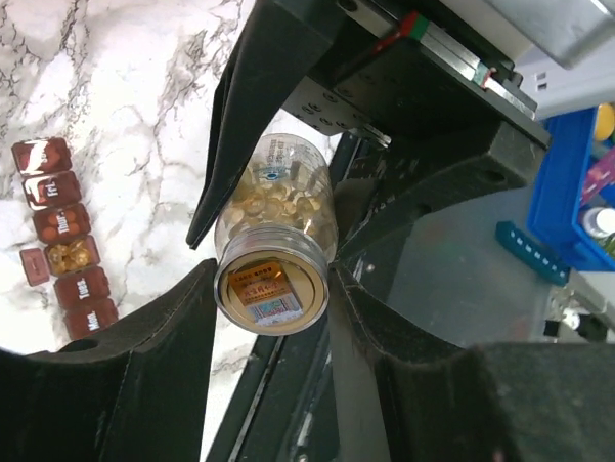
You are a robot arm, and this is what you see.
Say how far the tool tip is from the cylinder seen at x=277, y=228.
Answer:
Approximately 1.9 cm.
